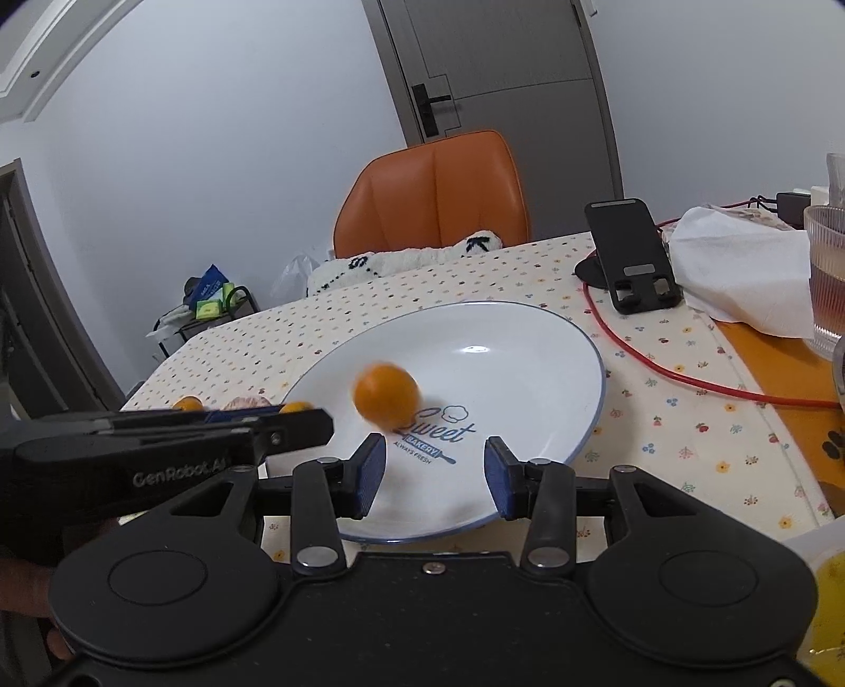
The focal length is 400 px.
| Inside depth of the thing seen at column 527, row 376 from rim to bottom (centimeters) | 3.3cm |
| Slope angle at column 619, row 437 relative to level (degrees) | 0° |
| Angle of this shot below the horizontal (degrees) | 28° |
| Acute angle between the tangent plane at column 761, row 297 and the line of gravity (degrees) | 6° |
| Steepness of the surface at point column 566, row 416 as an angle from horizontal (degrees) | 44° |
